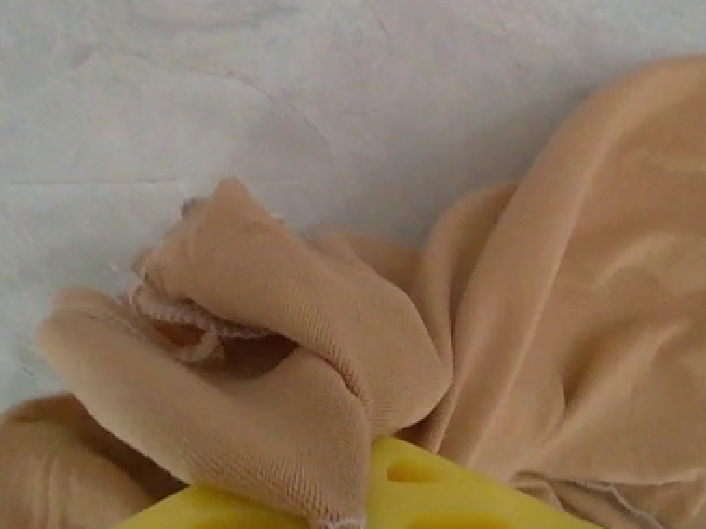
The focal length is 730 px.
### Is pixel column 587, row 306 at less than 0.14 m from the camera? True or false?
false

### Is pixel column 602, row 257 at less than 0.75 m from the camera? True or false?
true

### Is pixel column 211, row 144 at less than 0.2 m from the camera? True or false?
false

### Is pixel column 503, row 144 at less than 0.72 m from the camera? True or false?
true

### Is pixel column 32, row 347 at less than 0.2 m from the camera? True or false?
false

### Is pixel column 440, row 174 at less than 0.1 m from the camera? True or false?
false

